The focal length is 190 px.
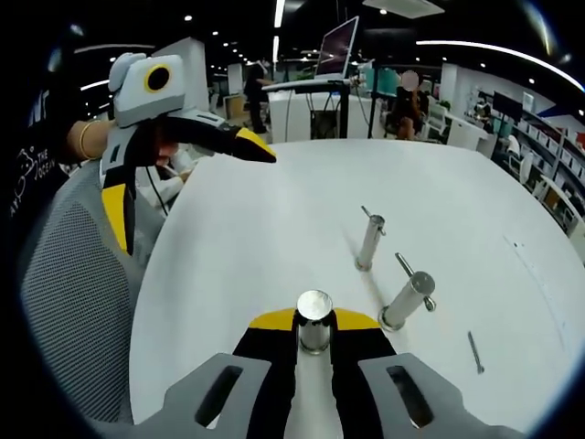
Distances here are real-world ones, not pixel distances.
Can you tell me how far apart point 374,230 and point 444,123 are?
12.322 ft

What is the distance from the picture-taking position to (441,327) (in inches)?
5.12

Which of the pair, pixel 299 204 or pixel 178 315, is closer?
pixel 178 315

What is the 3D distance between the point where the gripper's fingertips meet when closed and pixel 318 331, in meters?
0.02

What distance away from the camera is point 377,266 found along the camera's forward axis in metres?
0.19

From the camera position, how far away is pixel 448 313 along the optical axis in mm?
140

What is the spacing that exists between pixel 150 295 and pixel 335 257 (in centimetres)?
21.9

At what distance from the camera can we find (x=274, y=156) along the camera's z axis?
183 mm

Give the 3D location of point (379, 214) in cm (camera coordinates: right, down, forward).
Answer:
(10.6, -1.2, 25.8)

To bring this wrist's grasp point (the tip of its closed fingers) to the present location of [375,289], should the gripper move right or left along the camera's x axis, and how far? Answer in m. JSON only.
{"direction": "right", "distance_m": 0.065}

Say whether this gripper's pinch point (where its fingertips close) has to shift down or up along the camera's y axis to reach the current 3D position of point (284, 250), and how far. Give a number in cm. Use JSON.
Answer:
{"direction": "up", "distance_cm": 3.2}

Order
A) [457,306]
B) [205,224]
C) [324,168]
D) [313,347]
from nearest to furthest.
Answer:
1. [313,347]
2. [457,306]
3. [205,224]
4. [324,168]

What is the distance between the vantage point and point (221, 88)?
3753 millimetres

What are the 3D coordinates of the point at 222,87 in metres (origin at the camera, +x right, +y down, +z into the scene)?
(-2.110, -3.505, 3.750)

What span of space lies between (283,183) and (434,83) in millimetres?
6391

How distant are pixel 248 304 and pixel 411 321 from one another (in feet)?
0.50

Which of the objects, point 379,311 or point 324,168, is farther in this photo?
point 324,168

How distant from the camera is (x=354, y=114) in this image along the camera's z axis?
1.72 meters

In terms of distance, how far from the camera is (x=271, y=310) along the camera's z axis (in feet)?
0.52

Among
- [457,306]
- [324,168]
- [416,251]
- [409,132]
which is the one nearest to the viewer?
[457,306]

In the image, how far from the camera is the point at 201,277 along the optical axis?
0.18 metres

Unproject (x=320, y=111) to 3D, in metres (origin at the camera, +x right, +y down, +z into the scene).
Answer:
(0.172, -1.209, 1.834)

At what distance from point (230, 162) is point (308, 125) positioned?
162.4 centimetres

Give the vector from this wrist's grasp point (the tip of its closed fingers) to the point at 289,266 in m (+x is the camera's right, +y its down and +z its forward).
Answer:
(-0.020, -0.017, 0.071)

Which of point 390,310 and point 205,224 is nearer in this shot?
point 390,310

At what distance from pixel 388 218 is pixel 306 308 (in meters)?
0.20

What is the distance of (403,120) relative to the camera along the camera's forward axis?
5.512ft
